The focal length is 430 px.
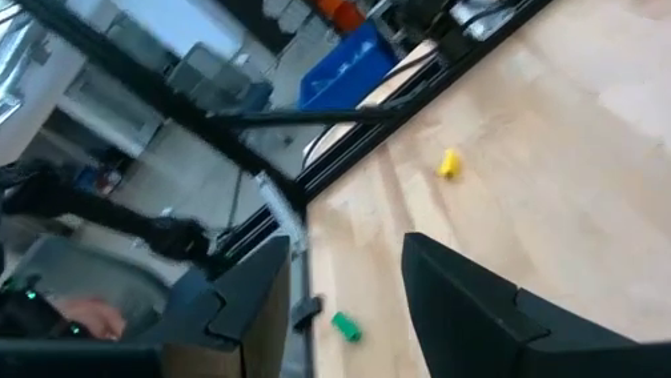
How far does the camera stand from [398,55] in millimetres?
2363

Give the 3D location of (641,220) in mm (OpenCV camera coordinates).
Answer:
(244, 25, 363)

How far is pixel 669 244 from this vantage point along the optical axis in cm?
34.0

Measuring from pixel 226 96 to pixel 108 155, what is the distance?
266.6 centimetres

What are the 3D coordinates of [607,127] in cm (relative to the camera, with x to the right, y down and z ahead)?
(26.1, -6.0, 43.1)

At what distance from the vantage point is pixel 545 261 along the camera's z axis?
0.401 metres

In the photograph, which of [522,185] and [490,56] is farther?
[490,56]

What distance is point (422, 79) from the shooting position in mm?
704

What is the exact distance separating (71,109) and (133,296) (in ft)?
13.488

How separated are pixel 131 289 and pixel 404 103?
5.048 feet

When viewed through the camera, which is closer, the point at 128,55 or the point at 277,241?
the point at 277,241

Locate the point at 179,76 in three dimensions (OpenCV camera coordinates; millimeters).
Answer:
(-1237, -888, 3291)

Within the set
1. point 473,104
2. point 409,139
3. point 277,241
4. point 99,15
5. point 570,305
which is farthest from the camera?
point 99,15

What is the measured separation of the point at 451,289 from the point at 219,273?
840 millimetres

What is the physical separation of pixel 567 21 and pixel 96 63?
0.640 meters

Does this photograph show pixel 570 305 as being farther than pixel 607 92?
No

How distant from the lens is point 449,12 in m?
0.625

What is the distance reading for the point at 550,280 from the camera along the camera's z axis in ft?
1.271

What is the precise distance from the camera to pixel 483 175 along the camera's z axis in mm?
514

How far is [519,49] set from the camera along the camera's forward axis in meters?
0.596

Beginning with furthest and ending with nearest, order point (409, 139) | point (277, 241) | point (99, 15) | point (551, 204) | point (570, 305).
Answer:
point (99, 15)
point (409, 139)
point (551, 204)
point (570, 305)
point (277, 241)

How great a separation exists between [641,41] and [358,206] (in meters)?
0.387

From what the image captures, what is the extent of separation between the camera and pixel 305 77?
8.480 feet
